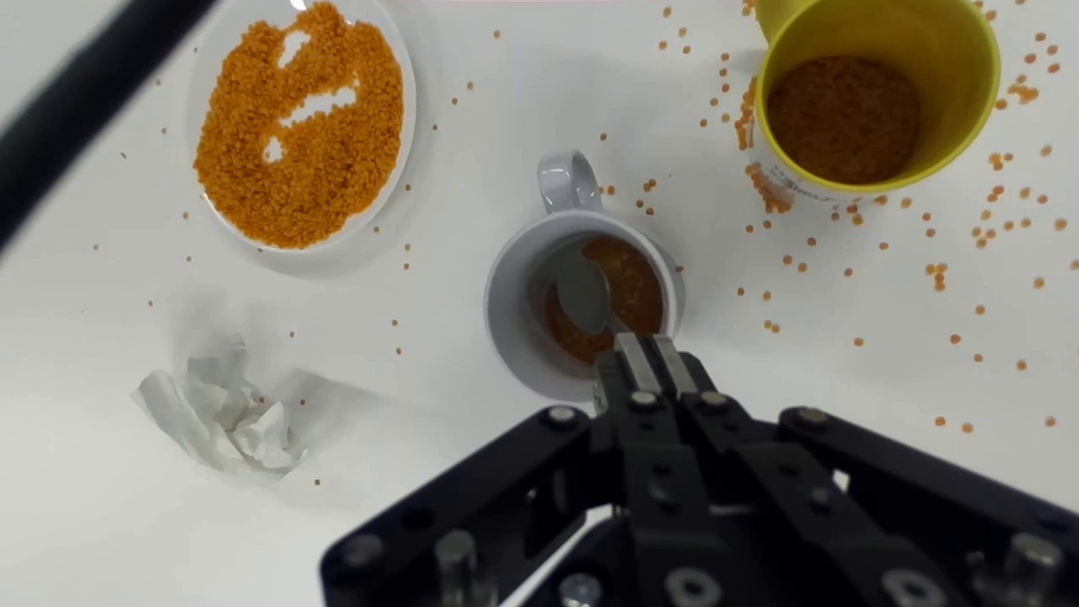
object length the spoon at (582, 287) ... 4.8 cm
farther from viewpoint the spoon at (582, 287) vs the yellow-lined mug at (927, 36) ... the spoon
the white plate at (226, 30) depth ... 41.6 cm
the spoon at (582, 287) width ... 2.9 cm
